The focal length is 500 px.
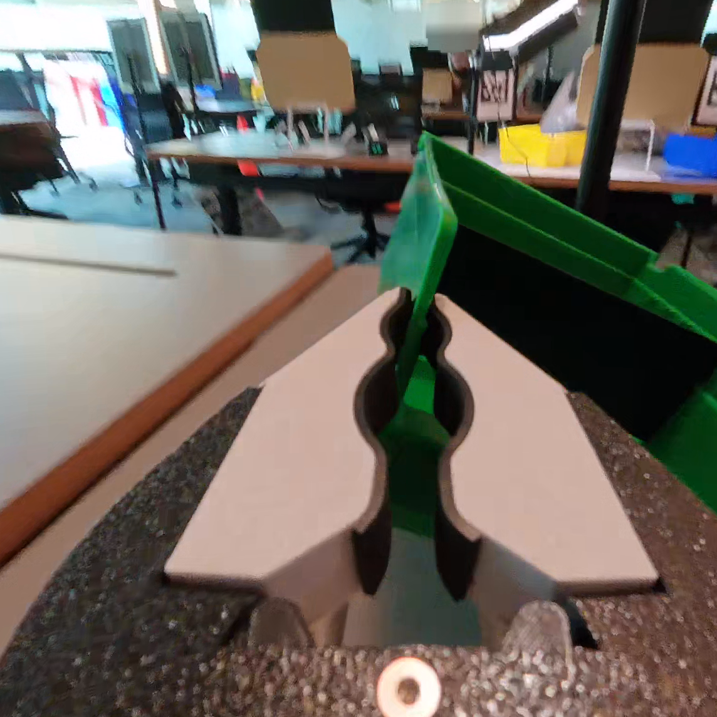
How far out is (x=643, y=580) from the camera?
0.062 meters

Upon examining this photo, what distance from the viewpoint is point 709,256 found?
2.851 metres

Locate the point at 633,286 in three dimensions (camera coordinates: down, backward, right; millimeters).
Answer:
(-58, -373, 216)

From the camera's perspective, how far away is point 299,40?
1697mm

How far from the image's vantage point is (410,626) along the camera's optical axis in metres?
0.262

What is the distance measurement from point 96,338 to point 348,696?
1.726 feet

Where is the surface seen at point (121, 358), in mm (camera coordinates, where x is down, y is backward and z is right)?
(-1, -476, -207)

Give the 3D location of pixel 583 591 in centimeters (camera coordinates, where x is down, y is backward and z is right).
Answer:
(2.9, -6.1, 2.8)

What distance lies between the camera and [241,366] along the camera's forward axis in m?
0.505

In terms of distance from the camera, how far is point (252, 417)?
93 millimetres

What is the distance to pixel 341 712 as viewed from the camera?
5.0cm

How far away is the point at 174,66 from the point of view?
248.6 centimetres

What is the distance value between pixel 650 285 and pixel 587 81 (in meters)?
1.453

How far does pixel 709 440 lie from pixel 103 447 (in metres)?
0.391

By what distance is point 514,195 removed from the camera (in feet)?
1.184

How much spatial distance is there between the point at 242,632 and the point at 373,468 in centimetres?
2.8
